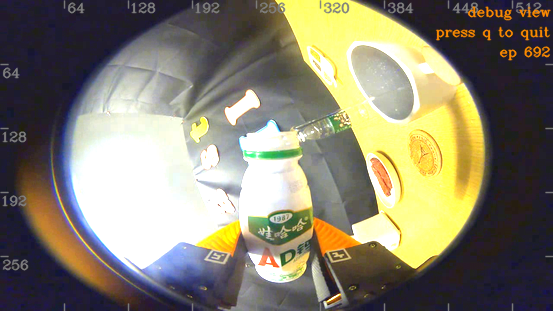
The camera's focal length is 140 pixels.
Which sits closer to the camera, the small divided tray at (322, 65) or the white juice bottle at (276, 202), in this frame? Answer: the white juice bottle
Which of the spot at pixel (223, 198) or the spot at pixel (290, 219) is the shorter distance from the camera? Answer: the spot at pixel (290, 219)
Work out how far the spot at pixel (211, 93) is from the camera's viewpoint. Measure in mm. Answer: 885 millimeters
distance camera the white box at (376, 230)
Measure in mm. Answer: 322 millimeters
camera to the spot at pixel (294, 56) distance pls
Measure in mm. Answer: 666 millimeters
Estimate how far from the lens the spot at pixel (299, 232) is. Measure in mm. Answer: 91 millimeters
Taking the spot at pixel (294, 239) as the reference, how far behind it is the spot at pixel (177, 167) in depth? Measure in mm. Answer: 1033 millimeters
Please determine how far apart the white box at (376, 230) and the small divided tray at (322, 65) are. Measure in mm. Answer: 601 millimeters
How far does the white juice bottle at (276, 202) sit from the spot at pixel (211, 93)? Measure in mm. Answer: 1146 millimeters
